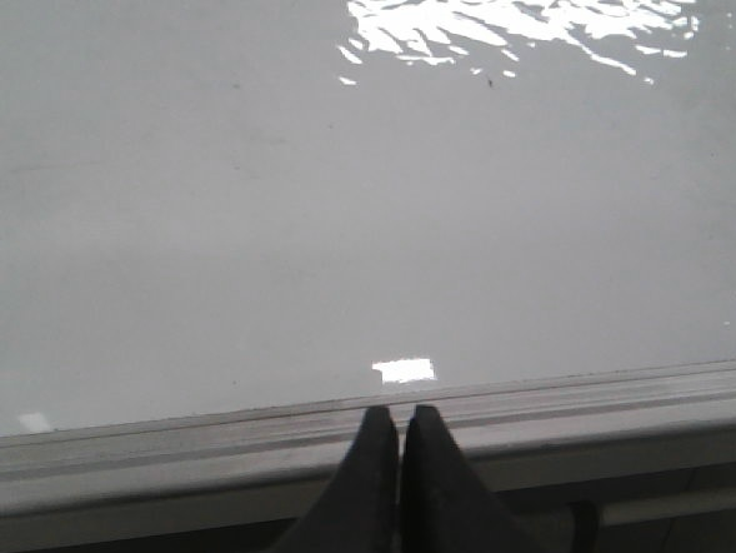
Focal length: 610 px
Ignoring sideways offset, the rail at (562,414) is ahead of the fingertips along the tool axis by 5.9 centimeters.
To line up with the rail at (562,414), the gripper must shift right.
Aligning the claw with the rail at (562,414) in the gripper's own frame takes 4.9 centimeters to the right and 3.1 centimeters down.
